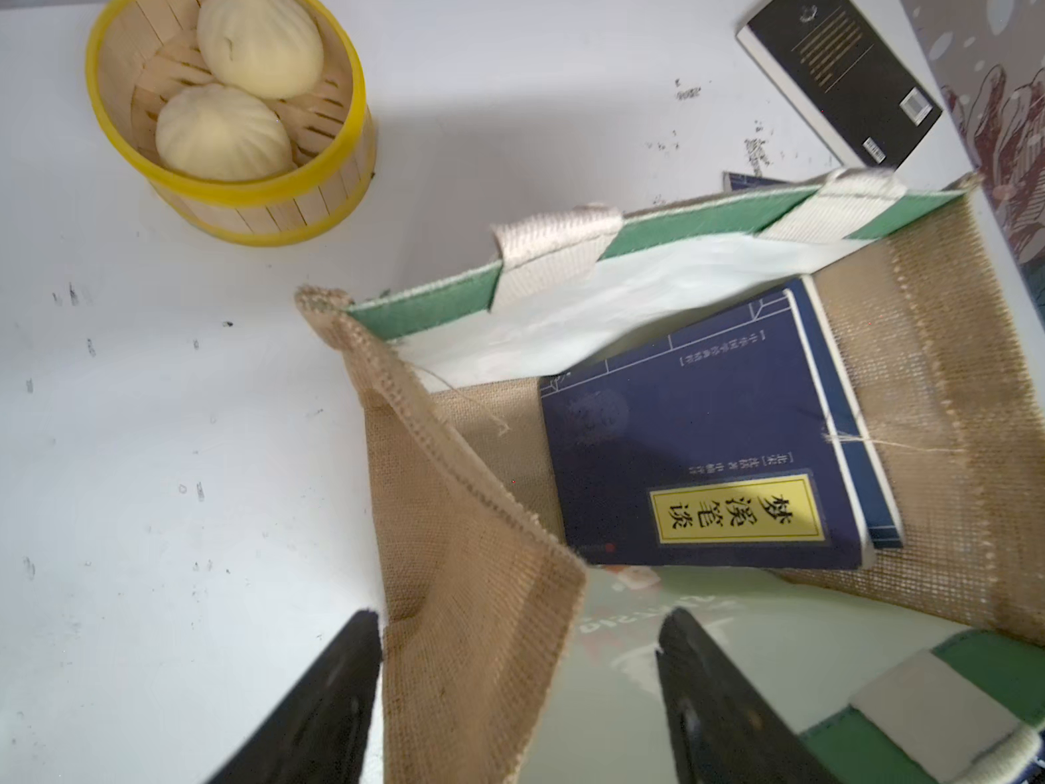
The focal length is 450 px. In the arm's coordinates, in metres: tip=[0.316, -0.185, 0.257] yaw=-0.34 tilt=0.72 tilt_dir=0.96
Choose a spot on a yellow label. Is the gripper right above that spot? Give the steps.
Yellow label: at (766, 508)
Where the gripper would land: (443, 526)
Error right in the image ≈ 0.145 m
Error up in the image ≈ 0.017 m
Image right, in the arm's axes = (cos(yaw), sin(yaw)) = (cos(-0.34), sin(-0.34)) = (0.943, -0.333)
Image up, in the arm's axes = (-sin(yaw), cos(yaw)) = (0.333, 0.943)
Move = error right × image right + error up × image up = 0.145 × (0.943, -0.333) + 0.017 × (0.333, 0.943) = (0.142, -0.032) m
Target = tip + move = (0.316, -0.185) + (0.142, -0.032) = (0.458, -0.217) m
Distance to move = √(0.142² + (-0.032)²) = 0.146 m
Lined up (within 0.02 m)? 0.146 ≥ 0.02, so no
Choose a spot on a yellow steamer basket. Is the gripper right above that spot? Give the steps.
Yellow steamer basket: at (142, 44)
Where the gripper would land: (443, 526)
Error right in the image ≈ -0.217 m
Error up in the image ≈ 0.305 m
Image right, in the arm's axes = (cos(yaw), sin(yaw)) = (cos(-0.34), sin(-0.34)) = (0.943, -0.333)
Image up, in the arm's axes = (-sin(yaw), cos(yaw)) = (0.333, 0.943)
Move = error right × image right + error up × image up = -0.217 × (0.943, -0.333) + 0.305 × (0.333, 0.943) = (-0.103, 0.360) m
Target = tip + move = (0.316, -0.185) + (-0.103, 0.360) = (0.213, 0.175) m
Distance to move = √((-0.103)² + 0.360²) = 0.374 m
Lined up (within 0.02 m)? 0.374 ≥ 0.02, so no
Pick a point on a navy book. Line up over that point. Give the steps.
Navy book: at (704, 464)
Where the gripper would land: (443, 526)
Error right in the image ≈ 0.125 m
Error up in the image ≈ 0.038 m
Image right, in the arm's axes = (cos(yaw), sin(yaw)) = (cos(-0.34), sin(-0.34)) = (0.943, -0.333)
Image up, in the arm's axes = (-sin(yaw), cos(yaw)) = (0.333, 0.943)
Move = error right × image right + error up × image up = 0.125 × (0.943, -0.333) + 0.038 × (0.333, 0.943) = (0.131, -0.006) m
Target = tip + move = (0.316, -0.185) + (0.131, -0.006) = (0.447, -0.191) m
Distance to move = √(0.131² + (-0.006)²) = 0.131 m
Lined up before the move (within 0.02 m)? 0.131 ≥ 0.02, so no
